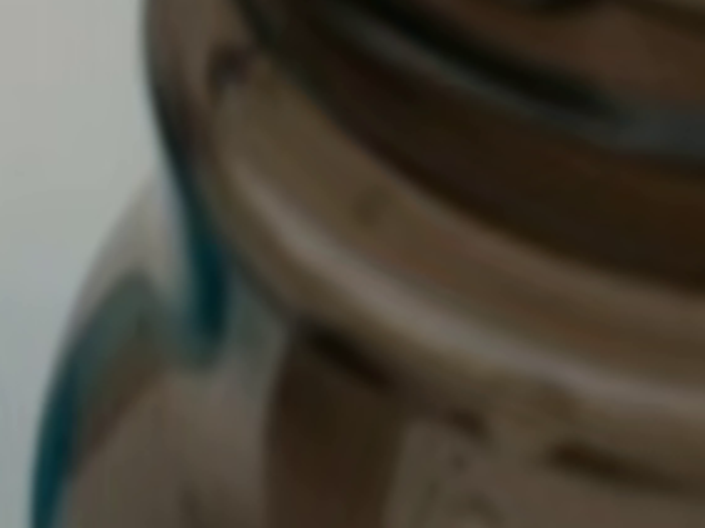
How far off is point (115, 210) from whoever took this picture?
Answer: Around 322 mm.
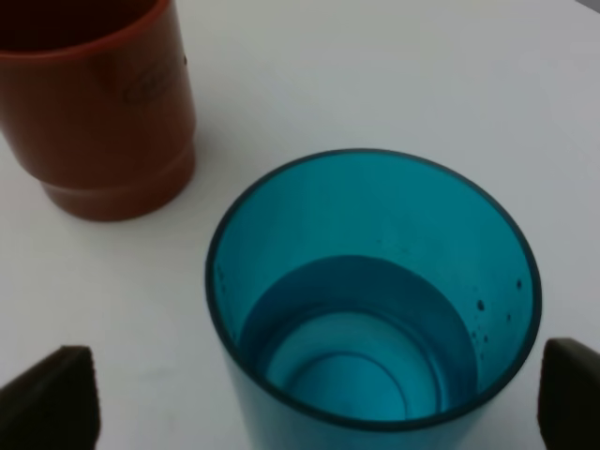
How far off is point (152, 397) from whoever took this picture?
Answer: Around 202 mm.
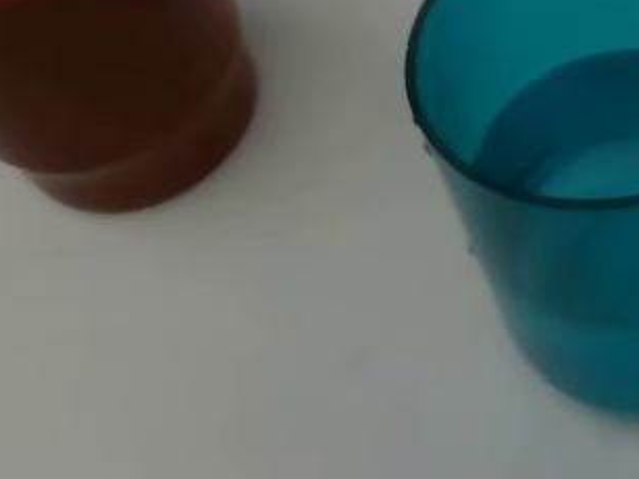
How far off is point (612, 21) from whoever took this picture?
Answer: Around 250 mm.
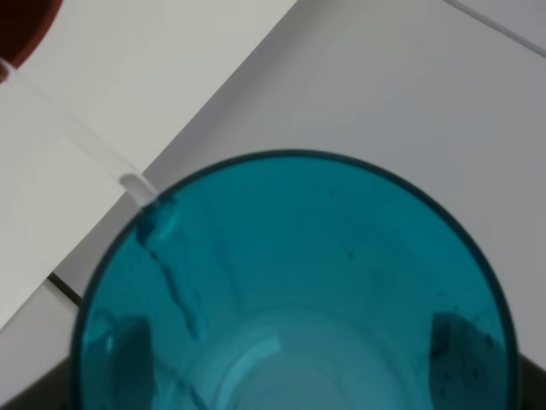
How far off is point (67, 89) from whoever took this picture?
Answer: Around 304 mm.
